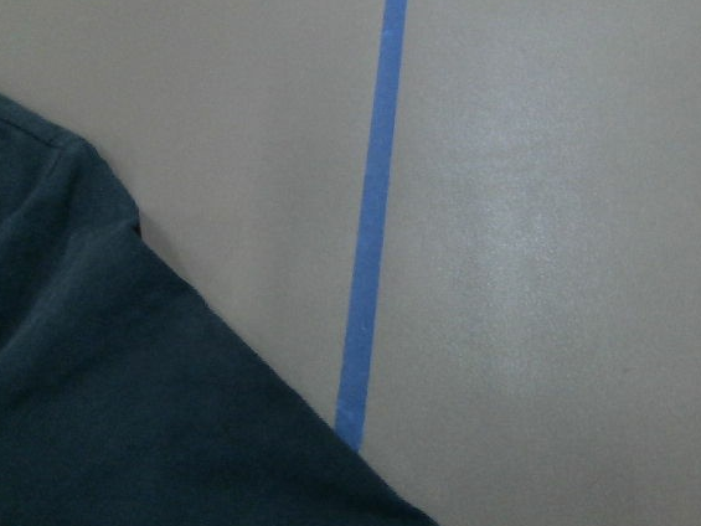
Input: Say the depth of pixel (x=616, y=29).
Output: Approx. 24.5 cm.
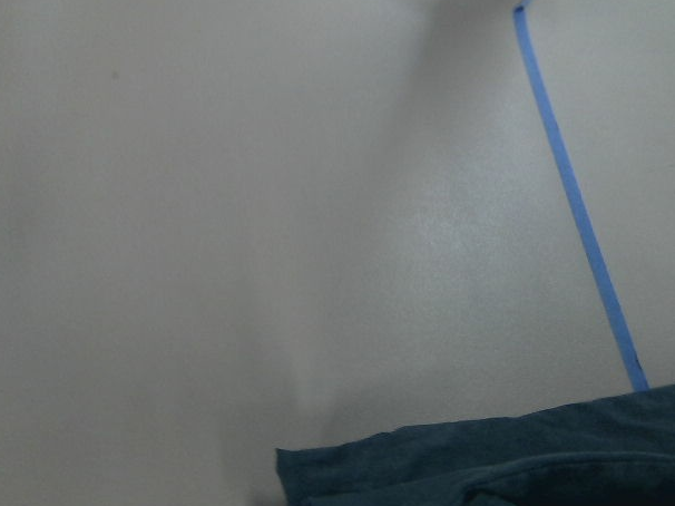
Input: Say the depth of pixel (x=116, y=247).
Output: Approx. 28.0 cm.
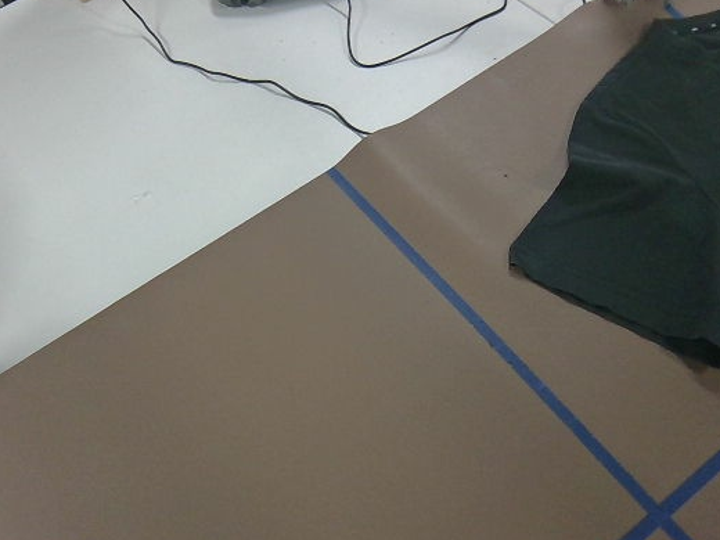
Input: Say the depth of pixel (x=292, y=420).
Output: Approx. 49.7 cm.
